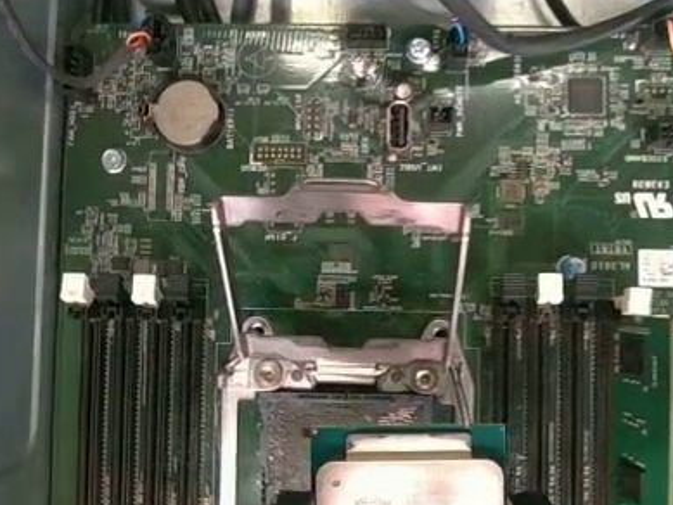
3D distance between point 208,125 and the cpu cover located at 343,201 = 4.7 centimeters
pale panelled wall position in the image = not in view
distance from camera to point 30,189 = 20.5 centimeters
